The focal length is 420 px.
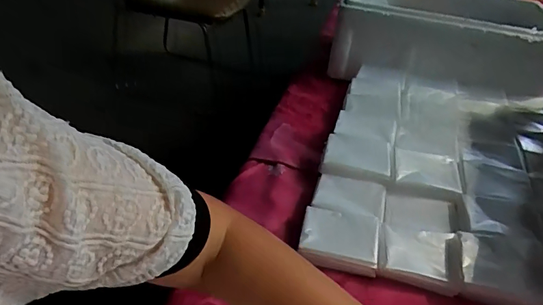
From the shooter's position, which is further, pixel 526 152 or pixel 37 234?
pixel 526 152

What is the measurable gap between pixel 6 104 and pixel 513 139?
626mm

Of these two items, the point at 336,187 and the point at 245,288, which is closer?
the point at 245,288

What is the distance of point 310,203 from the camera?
51.5 cm

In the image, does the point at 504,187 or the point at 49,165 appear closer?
the point at 49,165

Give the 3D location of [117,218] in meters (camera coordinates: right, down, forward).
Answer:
(-0.095, 0.041, 0.261)

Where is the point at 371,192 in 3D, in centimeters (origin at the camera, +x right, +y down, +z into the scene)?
(12.5, 5.0, 52.8)

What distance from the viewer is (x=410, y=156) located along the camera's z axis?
563 mm

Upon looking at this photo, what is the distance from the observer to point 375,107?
652 mm

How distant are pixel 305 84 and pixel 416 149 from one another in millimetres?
286

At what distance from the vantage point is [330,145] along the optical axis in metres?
0.581

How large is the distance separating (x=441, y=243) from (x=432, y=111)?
0.252 m

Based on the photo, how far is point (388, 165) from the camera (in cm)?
54.2

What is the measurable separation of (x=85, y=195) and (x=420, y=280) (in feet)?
1.156

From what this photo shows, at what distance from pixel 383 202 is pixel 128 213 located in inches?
13.48

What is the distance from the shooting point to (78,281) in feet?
0.871

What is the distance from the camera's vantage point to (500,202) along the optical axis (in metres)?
0.502

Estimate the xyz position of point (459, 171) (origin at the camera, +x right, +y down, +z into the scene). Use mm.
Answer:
(242, 25, 546)

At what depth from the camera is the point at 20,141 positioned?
0.211 m

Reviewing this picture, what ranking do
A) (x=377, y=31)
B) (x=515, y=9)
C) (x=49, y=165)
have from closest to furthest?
(x=49, y=165), (x=377, y=31), (x=515, y=9)

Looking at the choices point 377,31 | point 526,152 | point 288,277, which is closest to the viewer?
point 288,277

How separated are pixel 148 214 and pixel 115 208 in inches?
0.92

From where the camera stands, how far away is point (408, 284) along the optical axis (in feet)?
1.491
